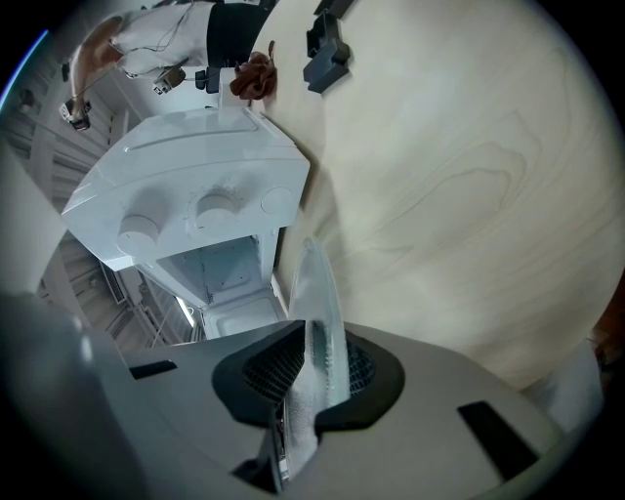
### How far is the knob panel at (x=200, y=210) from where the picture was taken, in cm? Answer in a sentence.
From the lens, the knob panel at (x=200, y=210) is about 10.3 centimeters away.

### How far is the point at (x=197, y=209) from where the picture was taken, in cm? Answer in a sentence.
From the lens, the point at (x=197, y=209) is about 10.4 centimeters away.

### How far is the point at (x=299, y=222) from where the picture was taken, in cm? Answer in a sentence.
From the lens, the point at (x=299, y=222) is about 22.7 centimeters away.

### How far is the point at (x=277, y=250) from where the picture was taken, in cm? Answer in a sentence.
From the lens, the point at (x=277, y=250) is about 36.5 centimeters away.

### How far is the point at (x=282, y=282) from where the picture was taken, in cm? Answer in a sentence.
From the lens, the point at (x=282, y=282) is about 40.8 centimeters away.

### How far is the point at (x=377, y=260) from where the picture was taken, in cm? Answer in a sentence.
From the lens, the point at (x=377, y=260) is about 12.0 centimeters away.

